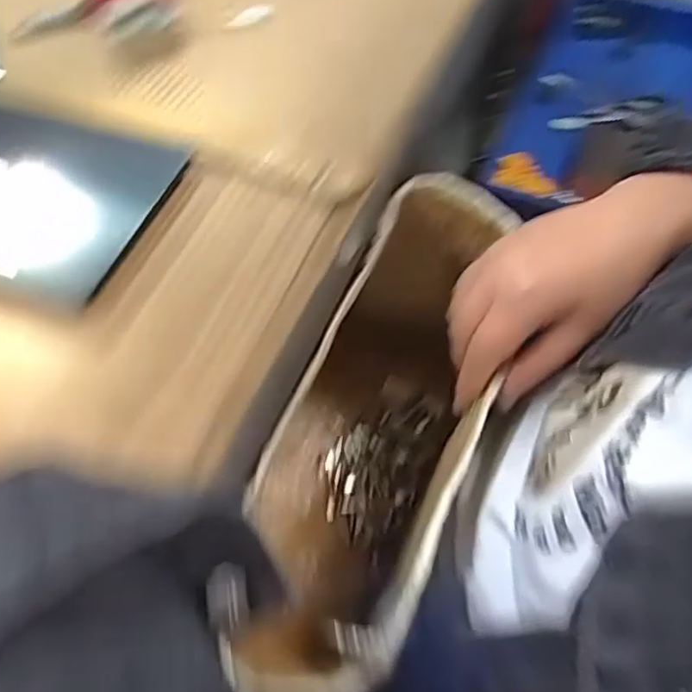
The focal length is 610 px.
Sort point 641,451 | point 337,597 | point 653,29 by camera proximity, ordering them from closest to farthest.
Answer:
point 641,451
point 337,597
point 653,29

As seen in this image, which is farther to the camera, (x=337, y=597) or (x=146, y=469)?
(x=337, y=597)

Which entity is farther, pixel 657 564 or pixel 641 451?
pixel 641 451

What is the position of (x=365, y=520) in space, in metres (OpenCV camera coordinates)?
(0.015, 0.137, 0.481)

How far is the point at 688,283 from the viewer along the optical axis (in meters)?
0.292

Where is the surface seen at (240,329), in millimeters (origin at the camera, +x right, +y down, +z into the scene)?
(-53, -8, 299)

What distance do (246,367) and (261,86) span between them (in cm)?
29.7

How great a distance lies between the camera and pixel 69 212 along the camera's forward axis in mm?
323

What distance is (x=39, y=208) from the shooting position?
0.320 meters

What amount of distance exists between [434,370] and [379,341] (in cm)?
5.8

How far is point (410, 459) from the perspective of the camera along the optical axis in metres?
0.506

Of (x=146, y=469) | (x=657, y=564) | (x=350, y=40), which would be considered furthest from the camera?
(x=350, y=40)

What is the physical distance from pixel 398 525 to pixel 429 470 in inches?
2.14

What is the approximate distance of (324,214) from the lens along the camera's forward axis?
33.7 centimetres

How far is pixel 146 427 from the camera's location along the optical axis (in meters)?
0.264

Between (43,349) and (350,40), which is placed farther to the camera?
(350,40)

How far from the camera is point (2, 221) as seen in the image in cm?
31.3

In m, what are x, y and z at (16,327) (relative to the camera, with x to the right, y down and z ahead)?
(-0.158, -0.009, 0.281)

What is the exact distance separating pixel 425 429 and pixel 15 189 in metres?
0.348

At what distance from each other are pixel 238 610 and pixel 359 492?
0.266 m

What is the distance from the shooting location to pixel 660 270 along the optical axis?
326mm

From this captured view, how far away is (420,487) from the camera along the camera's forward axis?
50.0 cm

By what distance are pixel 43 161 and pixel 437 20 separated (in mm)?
355
